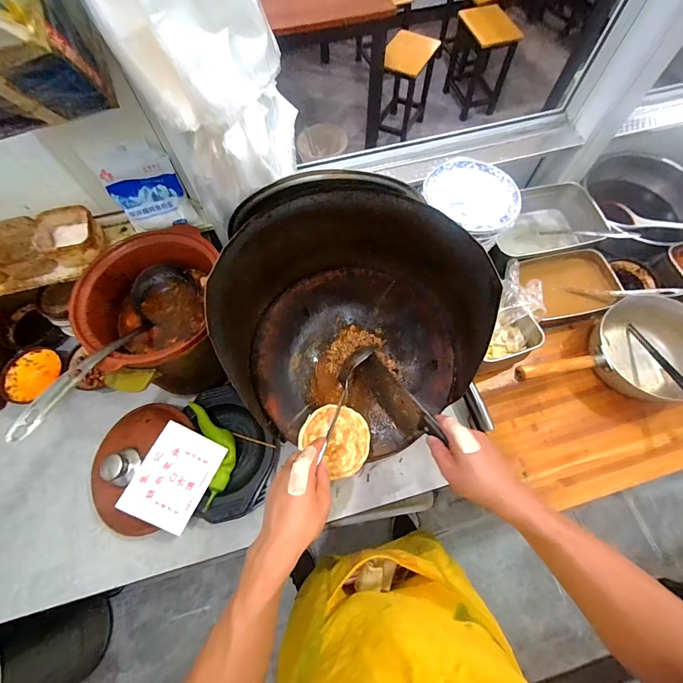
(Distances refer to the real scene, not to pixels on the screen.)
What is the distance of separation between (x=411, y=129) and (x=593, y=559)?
2.429m

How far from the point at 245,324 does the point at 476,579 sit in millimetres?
1291

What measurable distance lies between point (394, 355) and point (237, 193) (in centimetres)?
37.5

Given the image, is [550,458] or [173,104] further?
[550,458]

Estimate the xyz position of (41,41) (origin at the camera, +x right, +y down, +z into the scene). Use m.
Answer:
(-0.251, -0.250, 0.287)

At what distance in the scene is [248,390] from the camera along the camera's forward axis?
2.100 feet

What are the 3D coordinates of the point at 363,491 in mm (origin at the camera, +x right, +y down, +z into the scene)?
(41, 277, 637)

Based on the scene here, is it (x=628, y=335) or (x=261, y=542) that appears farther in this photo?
(x=628, y=335)

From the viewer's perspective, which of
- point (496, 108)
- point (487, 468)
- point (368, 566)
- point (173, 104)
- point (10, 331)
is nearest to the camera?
point (173, 104)

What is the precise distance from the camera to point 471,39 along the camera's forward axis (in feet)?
7.028

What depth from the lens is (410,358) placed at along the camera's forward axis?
643mm

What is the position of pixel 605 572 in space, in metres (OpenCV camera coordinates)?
(0.269, 0.235, 0.350)

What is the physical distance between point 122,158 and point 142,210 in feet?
0.254

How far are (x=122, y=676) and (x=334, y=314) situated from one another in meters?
1.642

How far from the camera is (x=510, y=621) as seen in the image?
121.2cm

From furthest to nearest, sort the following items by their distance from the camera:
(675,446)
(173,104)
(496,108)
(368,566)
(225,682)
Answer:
(496,108), (675,446), (368,566), (173,104), (225,682)

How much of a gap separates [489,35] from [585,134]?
2.008 meters

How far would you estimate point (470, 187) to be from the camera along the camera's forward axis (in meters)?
0.662

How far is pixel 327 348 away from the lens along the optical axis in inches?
26.35

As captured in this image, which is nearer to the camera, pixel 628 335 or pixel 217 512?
pixel 217 512

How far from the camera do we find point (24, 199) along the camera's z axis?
0.543 meters

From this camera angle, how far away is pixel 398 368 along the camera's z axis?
0.639 m

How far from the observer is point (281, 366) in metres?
0.648
